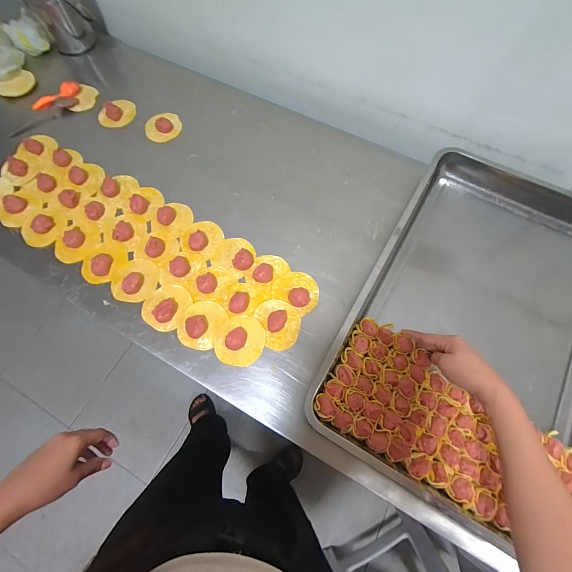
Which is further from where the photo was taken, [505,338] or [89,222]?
[89,222]

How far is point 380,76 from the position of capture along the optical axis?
0.626 m

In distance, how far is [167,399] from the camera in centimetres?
122.2

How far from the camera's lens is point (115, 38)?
31.47 inches

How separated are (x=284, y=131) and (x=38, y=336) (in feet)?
4.279

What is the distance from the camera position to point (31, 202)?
59.5 centimetres

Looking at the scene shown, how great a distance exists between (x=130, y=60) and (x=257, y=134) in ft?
1.501

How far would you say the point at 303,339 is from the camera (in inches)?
20.59

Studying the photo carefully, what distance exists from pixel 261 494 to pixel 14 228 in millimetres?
965

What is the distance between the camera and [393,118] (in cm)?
65.5

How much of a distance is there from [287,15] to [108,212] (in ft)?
1.937

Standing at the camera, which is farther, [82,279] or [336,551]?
[336,551]

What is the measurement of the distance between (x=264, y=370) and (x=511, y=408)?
13.01 inches

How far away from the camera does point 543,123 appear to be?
53.4 cm

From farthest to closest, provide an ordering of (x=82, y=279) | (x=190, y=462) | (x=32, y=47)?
(x=32, y=47), (x=190, y=462), (x=82, y=279)

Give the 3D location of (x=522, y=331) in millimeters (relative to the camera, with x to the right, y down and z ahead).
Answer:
(411, 79, 533)

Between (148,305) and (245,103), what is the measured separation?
0.535m

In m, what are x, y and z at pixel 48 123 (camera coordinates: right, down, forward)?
(-0.522, -0.357, 0.674)

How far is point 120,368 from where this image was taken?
1.263 metres

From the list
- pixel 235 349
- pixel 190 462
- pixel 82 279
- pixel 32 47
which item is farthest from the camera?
pixel 32 47

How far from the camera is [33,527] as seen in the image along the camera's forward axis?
0.970 meters

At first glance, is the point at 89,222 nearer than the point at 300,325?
No

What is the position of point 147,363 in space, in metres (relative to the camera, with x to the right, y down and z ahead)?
(-0.569, 0.318, 1.254)
